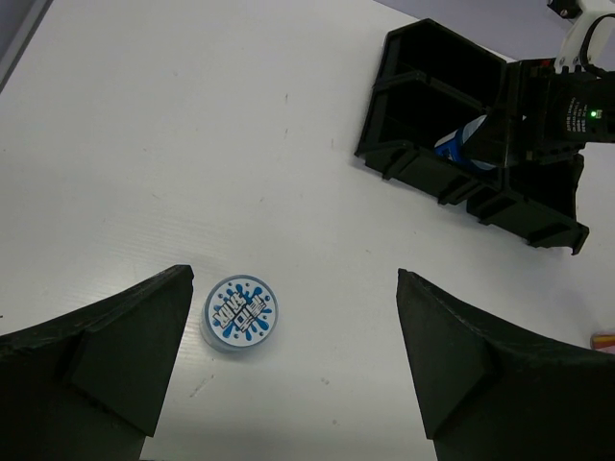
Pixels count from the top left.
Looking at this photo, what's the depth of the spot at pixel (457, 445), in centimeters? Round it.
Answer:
The camera is 9 cm from the spot at pixel (457, 445).
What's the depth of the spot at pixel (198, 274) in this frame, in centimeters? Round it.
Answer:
That's 39 cm.
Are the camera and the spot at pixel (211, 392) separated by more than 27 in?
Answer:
Nope
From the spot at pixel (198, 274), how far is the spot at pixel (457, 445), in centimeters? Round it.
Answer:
About 34 cm apart.
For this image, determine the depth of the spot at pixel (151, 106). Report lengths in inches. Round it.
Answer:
About 17 in.
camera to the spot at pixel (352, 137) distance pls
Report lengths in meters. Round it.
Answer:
Roughly 0.52 m from the viewpoint.
